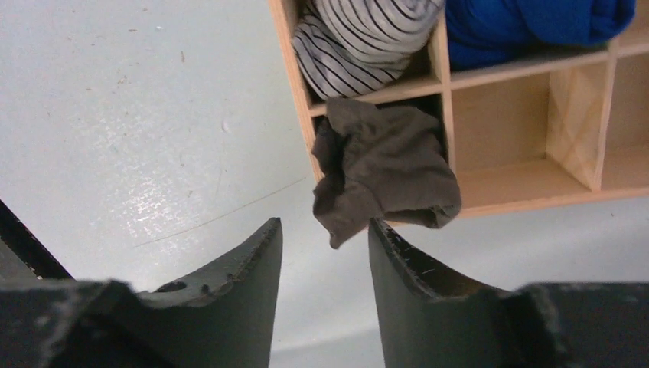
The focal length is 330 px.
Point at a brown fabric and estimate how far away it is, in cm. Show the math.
Position in the image: (388, 180)
Endpoints: (325, 175), (442, 152)
Size in the image = sqrt((442 - 325)^2 + (175 - 152)^2) = 119 px
True size ≈ 6.6 cm
Distance = focal length * true size / size in the image = 330 * 6.6 / 119 = 18.3 cm
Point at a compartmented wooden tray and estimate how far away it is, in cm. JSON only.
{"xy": [544, 116], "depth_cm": 21.4}
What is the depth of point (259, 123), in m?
0.244
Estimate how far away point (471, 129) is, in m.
0.223
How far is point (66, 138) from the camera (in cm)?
27.0
